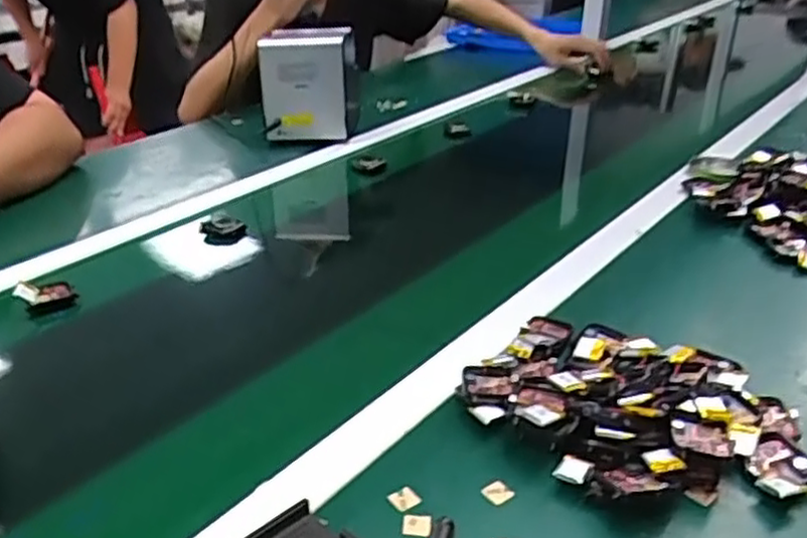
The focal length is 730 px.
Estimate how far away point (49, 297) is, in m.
0.691
